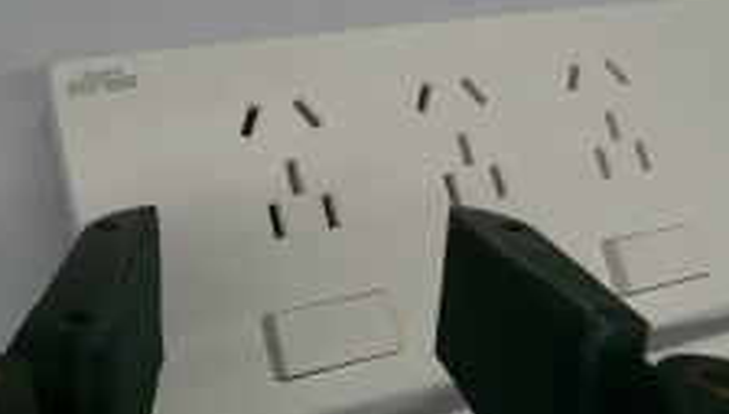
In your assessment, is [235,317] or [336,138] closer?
[235,317]

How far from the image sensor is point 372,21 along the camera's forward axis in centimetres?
20.8

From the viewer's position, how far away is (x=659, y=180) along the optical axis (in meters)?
0.194

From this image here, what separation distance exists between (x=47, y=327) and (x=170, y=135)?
82 mm

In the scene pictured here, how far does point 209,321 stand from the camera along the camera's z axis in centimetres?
14.2

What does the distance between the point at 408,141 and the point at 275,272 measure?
4.6cm

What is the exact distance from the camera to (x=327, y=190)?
16.0 centimetres

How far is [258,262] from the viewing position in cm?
14.9

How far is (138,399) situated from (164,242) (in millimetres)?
60

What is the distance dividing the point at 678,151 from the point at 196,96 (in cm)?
12.6

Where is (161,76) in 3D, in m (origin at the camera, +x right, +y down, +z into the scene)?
(-0.045, -0.029, 0.153)

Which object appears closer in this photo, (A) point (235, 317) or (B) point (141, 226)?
(B) point (141, 226)

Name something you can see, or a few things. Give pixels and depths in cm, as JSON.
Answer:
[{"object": "power strip", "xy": [476, 174], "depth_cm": 17.5}]

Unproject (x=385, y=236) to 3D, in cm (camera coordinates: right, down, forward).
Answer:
(0.4, 0.7, 16.2)

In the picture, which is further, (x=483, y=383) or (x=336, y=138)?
(x=336, y=138)

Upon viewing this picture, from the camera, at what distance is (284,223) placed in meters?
0.154

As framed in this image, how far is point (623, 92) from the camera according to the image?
0.198 m

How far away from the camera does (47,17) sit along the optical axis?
0.565 feet
